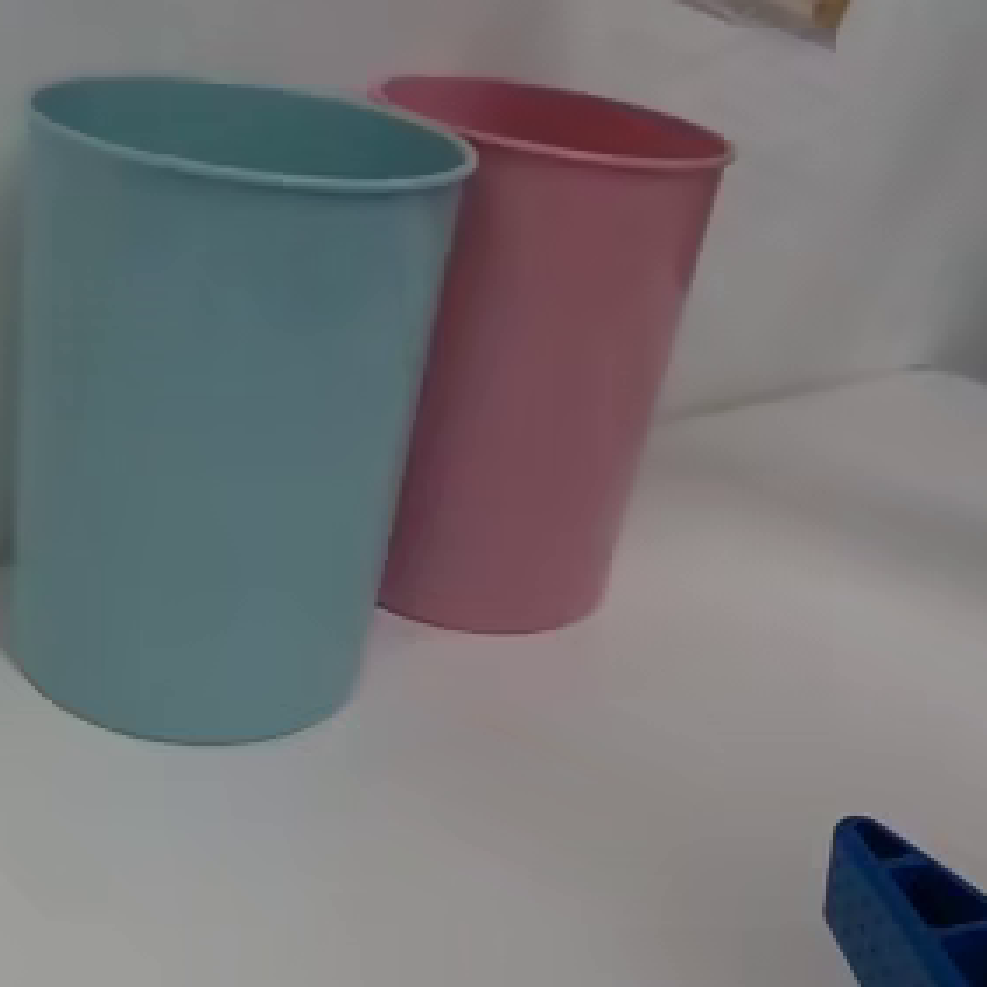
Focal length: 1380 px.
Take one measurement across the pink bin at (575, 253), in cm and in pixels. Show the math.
True span ≈ 25.2 cm
Edges: (554, 89), (554, 624)
Span in pixels = 624 - 89 = 535 px
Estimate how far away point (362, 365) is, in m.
0.45
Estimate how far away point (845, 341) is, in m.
0.97
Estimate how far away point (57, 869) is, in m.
0.42
